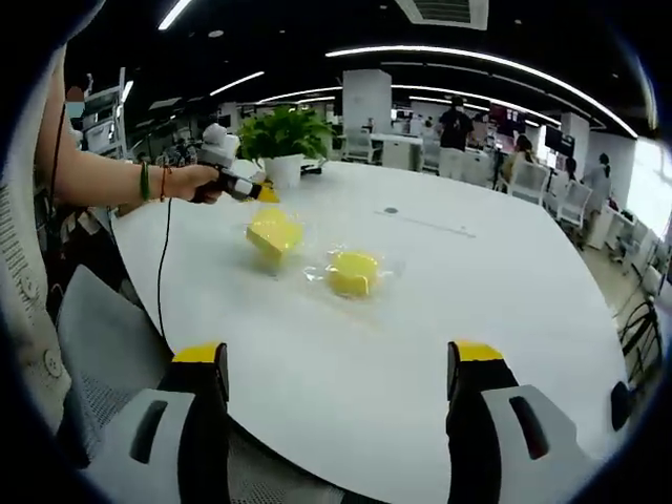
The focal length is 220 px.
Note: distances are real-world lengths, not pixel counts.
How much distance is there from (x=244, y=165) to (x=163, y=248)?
41.58 inches

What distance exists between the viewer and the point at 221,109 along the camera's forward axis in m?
4.305

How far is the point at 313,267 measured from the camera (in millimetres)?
408

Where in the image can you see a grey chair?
(105, 347)

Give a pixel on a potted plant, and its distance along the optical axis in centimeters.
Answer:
[281, 137], 64.5 centimeters

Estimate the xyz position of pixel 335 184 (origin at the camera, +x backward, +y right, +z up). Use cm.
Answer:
(-85.9, -0.9, 25.6)

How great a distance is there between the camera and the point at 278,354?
0.827 ft

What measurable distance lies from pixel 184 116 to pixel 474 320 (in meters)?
6.413

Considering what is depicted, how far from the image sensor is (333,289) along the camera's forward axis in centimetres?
35.6

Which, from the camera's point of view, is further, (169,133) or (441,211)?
(169,133)

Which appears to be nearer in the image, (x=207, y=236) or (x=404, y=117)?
(x=207, y=236)

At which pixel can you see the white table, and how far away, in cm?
(441,315), 29.7 cm

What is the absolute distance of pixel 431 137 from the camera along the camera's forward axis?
2630mm

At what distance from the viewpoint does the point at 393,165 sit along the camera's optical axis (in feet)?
10.020

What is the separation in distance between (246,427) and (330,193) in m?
0.709

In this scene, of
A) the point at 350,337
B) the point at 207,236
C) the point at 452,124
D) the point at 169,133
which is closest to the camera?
the point at 350,337

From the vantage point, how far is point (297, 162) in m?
0.792

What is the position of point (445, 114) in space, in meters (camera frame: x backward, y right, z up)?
(-2.202, 1.371, 1.697)

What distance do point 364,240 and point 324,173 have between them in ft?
2.093

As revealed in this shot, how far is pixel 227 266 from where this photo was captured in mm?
410
